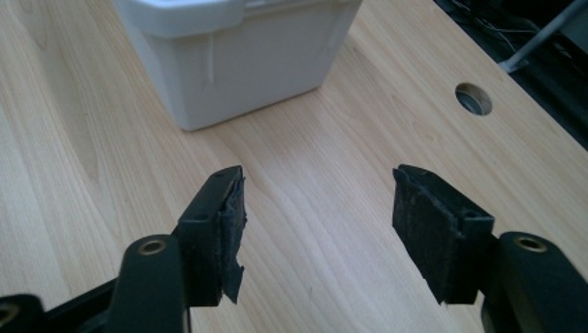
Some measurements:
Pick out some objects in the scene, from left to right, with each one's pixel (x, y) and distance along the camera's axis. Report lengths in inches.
- white plastic bin: [208, 63]; 7.8 in
- grey metal pole: [530, 49]; 52.8 in

